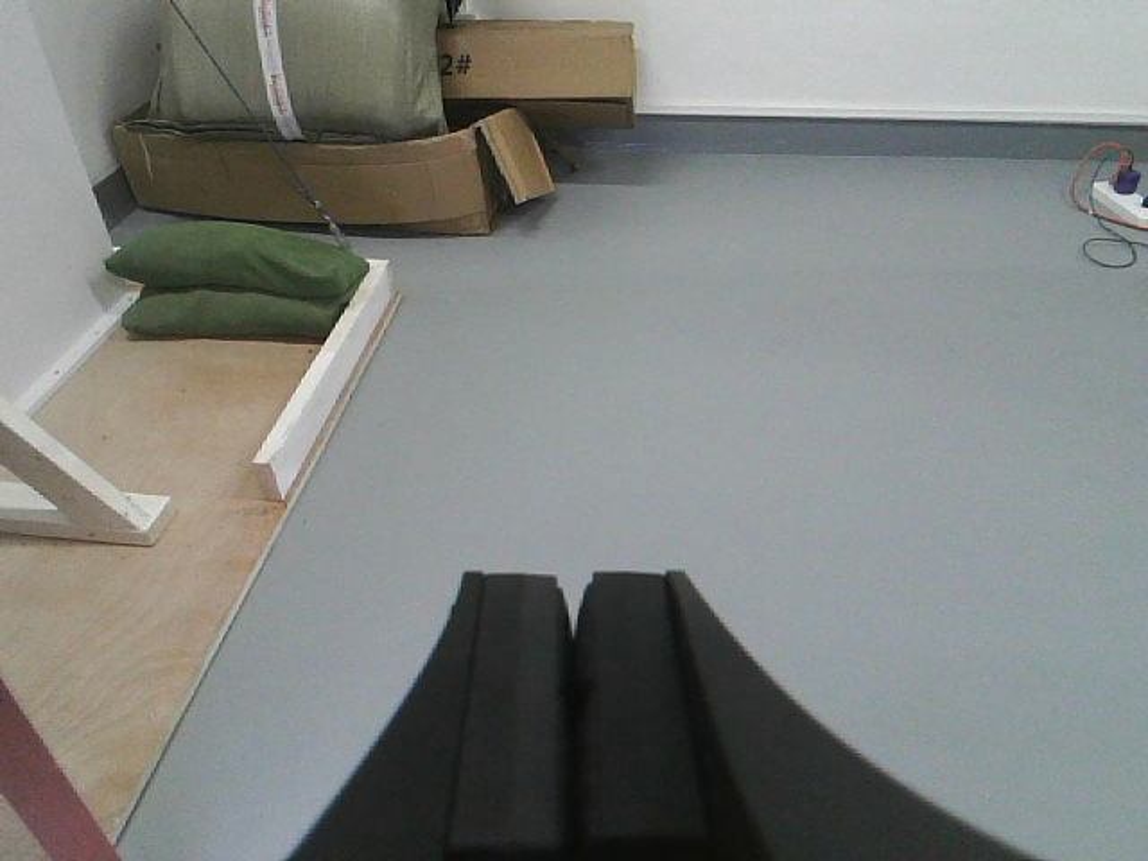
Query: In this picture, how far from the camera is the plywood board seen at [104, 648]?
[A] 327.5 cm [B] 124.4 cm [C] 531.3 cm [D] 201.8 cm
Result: [B]
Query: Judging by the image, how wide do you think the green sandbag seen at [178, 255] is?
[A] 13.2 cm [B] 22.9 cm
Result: [A]
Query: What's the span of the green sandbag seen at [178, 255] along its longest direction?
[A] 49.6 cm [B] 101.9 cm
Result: [A]
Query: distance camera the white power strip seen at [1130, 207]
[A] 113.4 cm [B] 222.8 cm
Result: [B]
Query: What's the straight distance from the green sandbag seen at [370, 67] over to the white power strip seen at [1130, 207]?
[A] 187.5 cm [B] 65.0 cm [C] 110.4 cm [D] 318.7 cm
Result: [A]
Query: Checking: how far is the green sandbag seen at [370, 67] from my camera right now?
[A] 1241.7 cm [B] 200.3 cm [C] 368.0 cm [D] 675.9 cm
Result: [B]
